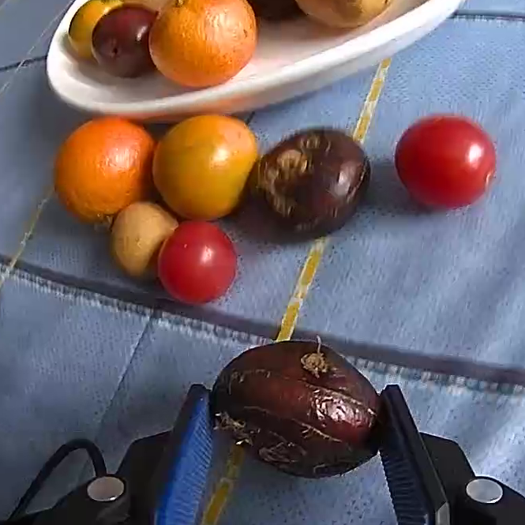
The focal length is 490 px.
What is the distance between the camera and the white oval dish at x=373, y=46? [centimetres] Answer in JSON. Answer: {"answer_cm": 15.0}
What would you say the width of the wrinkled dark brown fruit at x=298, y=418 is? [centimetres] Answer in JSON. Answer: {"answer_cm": 4.1}
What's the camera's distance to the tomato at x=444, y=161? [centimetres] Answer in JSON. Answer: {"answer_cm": 13.7}
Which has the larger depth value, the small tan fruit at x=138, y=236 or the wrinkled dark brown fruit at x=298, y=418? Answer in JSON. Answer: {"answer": "small tan fruit"}
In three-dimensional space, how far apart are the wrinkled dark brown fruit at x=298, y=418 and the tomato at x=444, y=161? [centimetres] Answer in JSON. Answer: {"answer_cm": 8.4}
